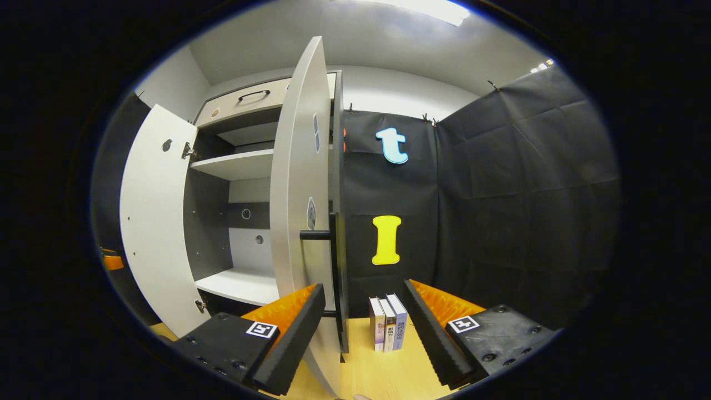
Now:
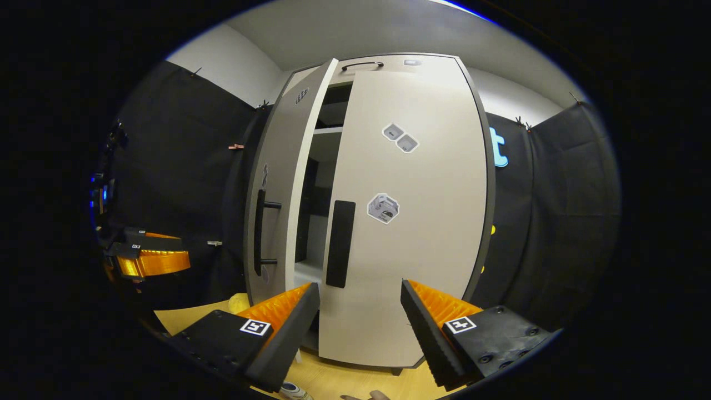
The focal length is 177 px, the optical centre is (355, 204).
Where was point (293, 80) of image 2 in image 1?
[204, 108]
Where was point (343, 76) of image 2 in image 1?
[240, 106]
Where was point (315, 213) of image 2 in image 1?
[230, 226]
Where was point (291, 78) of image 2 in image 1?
[204, 108]
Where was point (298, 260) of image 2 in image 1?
[225, 269]
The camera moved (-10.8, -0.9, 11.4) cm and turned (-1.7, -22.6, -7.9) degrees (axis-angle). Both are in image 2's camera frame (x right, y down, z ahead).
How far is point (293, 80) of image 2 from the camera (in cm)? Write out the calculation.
Same point in image 1: (204, 108)
Lens distortion: too large to triangulate
Depth by eye ≈ 39.5 cm
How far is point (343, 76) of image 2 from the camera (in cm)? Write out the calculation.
Same point in image 1: (240, 106)
Lens distortion: too large to triangulate
Depth by eye ≈ 34.2 cm
